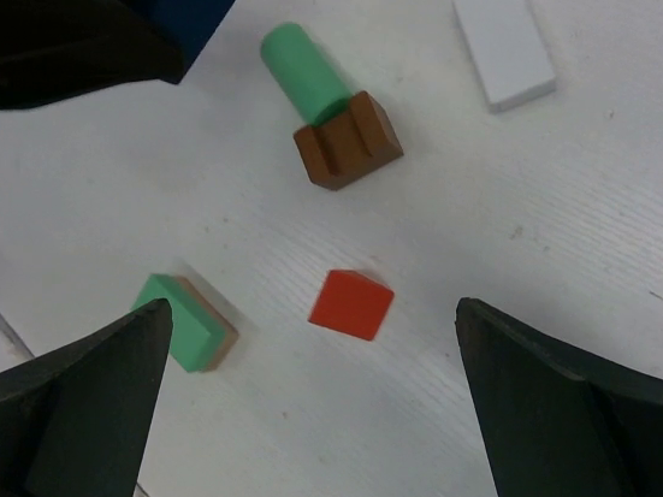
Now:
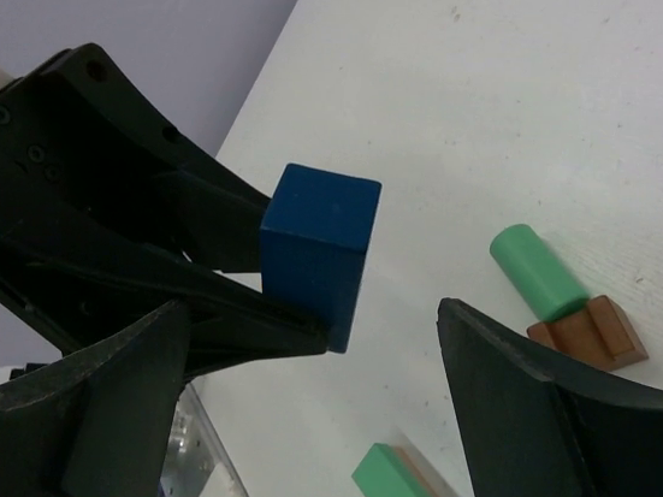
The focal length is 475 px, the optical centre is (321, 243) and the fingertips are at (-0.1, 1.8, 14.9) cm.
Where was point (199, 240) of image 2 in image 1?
out of view
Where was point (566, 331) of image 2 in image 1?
[330, 134]
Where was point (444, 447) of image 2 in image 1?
[225, 269]
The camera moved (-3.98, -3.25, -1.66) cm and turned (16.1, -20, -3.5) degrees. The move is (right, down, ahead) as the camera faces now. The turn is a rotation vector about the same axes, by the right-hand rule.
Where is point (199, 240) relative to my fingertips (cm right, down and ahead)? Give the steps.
Match in image 1: out of view, so can't triangulate
Depth by eye ≈ 20.3 cm
Right of the camera = (x − centre x) × depth / focal length = (199 − 321) × 20.3 / 475 = -5.2 cm
Down from the camera = (y − centre y) × depth / focal length = (240 − 243) × 20.3 / 475 = -0.1 cm
From the fingertips = (right, down, depth) − fingertips = (-5.2, -0.1, 20.3) − (-0.1, 1.8, 14.9) = (-5.1, -1.9, 5.4) cm
Is that point where the fingertips would close? no
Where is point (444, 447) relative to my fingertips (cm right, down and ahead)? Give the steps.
Match in image 1: (225, 269)
Lens distortion: small
Without the rotation = (225, 269) rotated by (-16.1, 20, 3.5) degrees = (387, 408)
Disparity in x = 387 − 444 = -57 px
Pixels from centre = 387 − 321 = 66 px
Depth = (focal length × move right − pixels from centre × move ahead) / disparity = (475 × (-3.98) − 66 × (-1.66)) / (-57) = (-1890.5 − (-109.56)) / (-57) = -1780.94 / (-57) = 31.2 cm
Right of the camera ≈ 8.2 cm
Down from the camera ≈ 13.5 cm
From the fingertips = (right, down, depth) − fingertips = (8.2, 13.5, 31.2) − (-0.1, 1.8, 14.9) = (8.3, 11.7, 16.3) cm
Is that point where the fingertips would close? no
